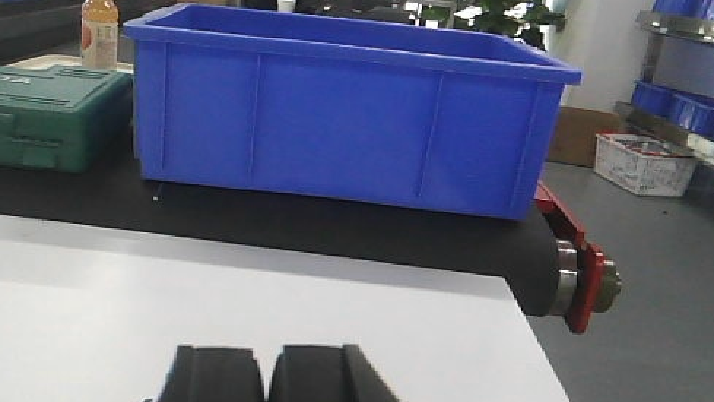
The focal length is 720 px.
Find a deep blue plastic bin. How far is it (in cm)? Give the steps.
Position in the image: (340, 116)
Edges: (134, 85), (554, 131)
Span in pixels = √((554 − 134)² + (131 − 85)²) = 423 px
Physical span ≈ 45.2 cm
Distance from the camera = focal length × physical span ÷ span in pixels = 720 × 45.2 ÷ 423 = 76.9 cm
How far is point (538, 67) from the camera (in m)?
0.728
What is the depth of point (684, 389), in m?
1.987
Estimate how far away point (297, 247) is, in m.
0.780
